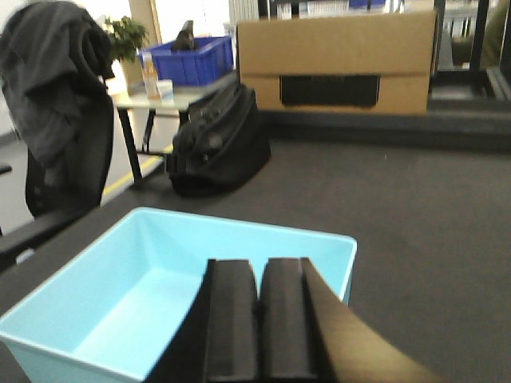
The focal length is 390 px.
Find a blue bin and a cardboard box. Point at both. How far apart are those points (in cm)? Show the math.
Blue bin: at (98, 323), depth ~ 51.3 cm
Cardboard box: at (361, 63), depth ~ 95.1 cm
Offset in the image plane ~ 65.0 cm
Depth offset = 95.1 - 51.3 = 43.8 cm
Total distance = sqrt(offset in the image plane**2 + depth offset**2) = sqrt(65.0**2 + 43.8**2) = 78.4 cm
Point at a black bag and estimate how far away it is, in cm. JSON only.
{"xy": [222, 145], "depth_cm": 80.8}
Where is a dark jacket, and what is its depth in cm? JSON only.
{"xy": [53, 47], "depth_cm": 107.8}
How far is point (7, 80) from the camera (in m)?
1.149
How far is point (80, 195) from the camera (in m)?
1.260
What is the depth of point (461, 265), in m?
0.571
